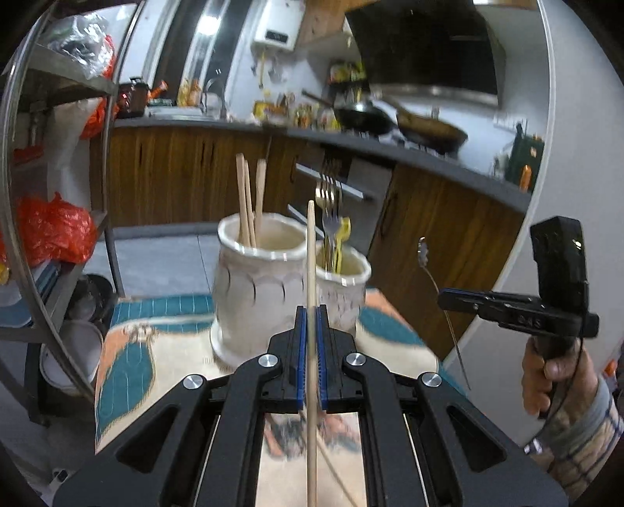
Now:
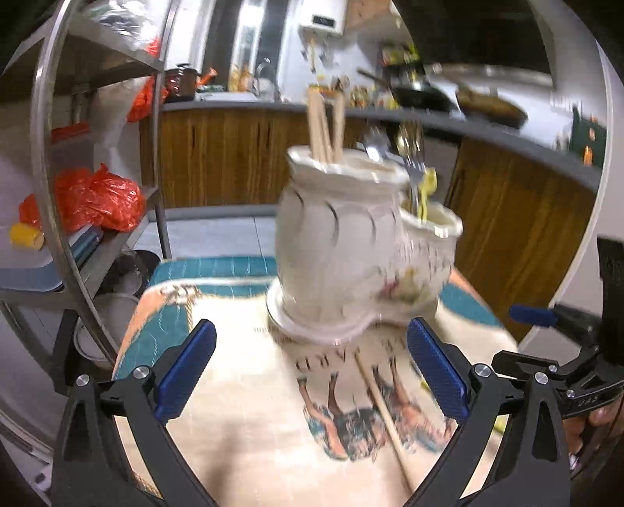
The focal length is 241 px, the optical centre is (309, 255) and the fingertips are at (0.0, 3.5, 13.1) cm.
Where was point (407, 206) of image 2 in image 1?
[324, 253]
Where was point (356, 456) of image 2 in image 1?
[291, 456]
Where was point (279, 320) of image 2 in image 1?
[221, 353]
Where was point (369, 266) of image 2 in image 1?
[283, 317]
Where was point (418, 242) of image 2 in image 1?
[327, 290]
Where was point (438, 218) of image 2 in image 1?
[351, 262]
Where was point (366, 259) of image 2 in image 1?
[280, 312]
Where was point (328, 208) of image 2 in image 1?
[248, 279]
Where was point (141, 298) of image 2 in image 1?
[107, 335]
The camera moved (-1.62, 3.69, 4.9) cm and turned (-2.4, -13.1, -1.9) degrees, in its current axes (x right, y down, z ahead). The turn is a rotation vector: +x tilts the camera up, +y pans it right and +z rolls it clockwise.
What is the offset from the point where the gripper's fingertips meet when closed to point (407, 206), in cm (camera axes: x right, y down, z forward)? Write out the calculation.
Same point in image 1: (324, 253)
Lens distortion: too large to triangulate
Estimated depth ~ 22.5 cm
Right of the camera ~ 9.9 cm
Down from the camera ~ -4.9 cm
Offset = (right, down, depth) - fingertips = (9.9, -4.9, 22.5) - (0.0, 3.5, 13.1) = (9.9, -8.4, 9.4) cm
Would the fingertips close on that exact spot? no
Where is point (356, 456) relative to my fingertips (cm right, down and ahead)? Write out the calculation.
Same point in image 1: (291, 456)
Lens distortion: too large to triangulate
Estimated depth ~ 11.9 cm
Right of the camera ~ 3.2 cm
Down from the camera ~ 13.8 cm
Offset = (right, down, depth) - fingertips = (3.2, 13.8, 11.9) - (0.0, 3.5, 13.1) = (3.2, 10.3, -1.2) cm
Would the fingertips close on that exact spot? no
